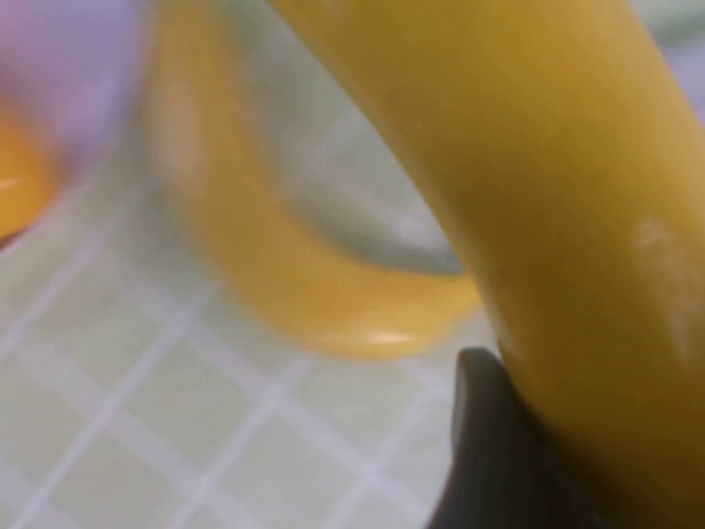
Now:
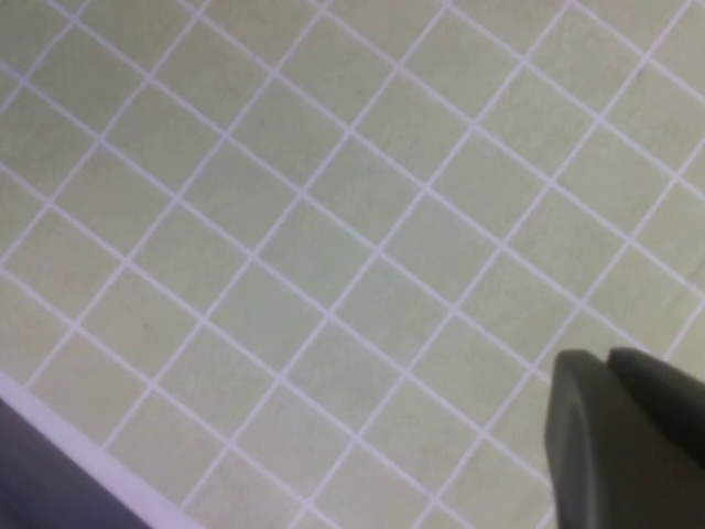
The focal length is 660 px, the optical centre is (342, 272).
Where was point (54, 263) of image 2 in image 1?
out of view
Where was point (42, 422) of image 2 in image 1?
out of view
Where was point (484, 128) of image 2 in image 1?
out of view
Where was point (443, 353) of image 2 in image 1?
out of view
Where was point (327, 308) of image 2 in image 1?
out of view
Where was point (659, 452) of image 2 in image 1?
on the gripper
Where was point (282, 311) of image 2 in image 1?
out of view
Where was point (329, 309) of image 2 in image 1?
out of view
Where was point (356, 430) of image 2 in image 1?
out of view
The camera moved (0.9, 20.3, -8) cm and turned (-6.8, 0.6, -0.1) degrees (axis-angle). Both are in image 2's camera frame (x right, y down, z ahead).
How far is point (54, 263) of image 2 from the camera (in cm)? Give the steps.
Match in image 1: out of view, so can't triangulate
Depth by eye ≈ 32.2 cm
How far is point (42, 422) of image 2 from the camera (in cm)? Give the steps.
Match in image 1: out of view, so can't triangulate
Depth by eye ≈ 31.8 cm
